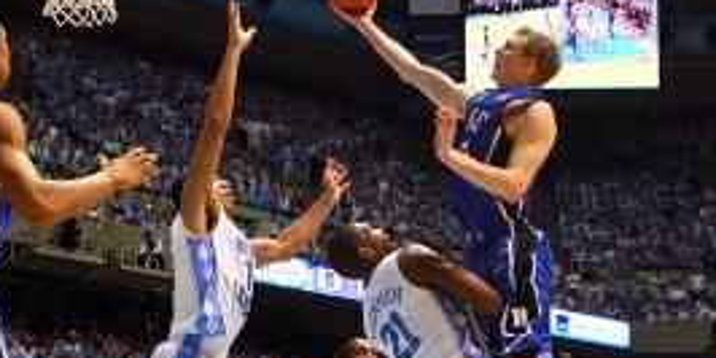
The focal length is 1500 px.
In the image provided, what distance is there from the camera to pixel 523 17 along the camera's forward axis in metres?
29.3

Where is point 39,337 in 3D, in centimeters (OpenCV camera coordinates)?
(-472, 236, 2268)

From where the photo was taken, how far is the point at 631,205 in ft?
111

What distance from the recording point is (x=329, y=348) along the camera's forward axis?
93.2 feet

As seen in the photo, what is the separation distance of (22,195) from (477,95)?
102 inches

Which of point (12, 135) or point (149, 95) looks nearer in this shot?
point (12, 135)

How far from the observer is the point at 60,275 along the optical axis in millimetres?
24929

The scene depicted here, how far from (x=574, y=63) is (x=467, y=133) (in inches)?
915

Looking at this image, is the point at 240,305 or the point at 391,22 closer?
the point at 240,305

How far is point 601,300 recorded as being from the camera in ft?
99.8

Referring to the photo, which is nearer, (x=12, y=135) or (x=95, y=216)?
(x=12, y=135)

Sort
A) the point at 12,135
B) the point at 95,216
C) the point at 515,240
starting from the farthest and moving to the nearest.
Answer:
the point at 95,216
the point at 515,240
the point at 12,135

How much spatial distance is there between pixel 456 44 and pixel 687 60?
667 cm

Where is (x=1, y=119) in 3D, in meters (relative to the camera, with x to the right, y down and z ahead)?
(-1.04, -0.17, 4.48)

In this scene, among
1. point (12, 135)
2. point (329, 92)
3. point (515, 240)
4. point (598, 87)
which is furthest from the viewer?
point (329, 92)

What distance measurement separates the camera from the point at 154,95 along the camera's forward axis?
3016cm

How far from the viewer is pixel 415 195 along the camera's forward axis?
3222 centimetres

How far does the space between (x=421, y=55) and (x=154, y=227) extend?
7111mm

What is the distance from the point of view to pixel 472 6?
29665 mm

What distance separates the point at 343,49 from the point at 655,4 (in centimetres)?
709

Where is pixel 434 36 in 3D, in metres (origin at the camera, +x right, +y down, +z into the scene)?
(1.53, -2.83, 29.81)

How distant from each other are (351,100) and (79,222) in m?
12.4

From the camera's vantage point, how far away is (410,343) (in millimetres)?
6075
